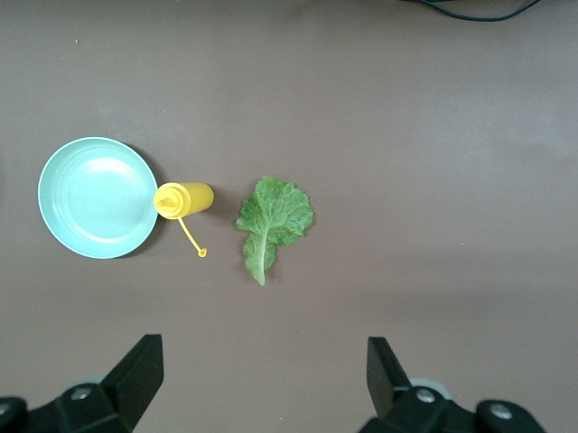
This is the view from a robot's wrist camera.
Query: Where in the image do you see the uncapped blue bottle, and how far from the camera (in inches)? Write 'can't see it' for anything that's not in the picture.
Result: can't see it
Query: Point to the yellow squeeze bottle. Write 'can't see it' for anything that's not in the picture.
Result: column 183, row 198
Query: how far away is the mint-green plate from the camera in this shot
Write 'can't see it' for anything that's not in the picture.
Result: It's roughly 22.9 in from the lens.
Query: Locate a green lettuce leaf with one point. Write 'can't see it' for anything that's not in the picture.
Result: column 274, row 221
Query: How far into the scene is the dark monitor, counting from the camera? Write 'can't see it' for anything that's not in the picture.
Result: can't see it
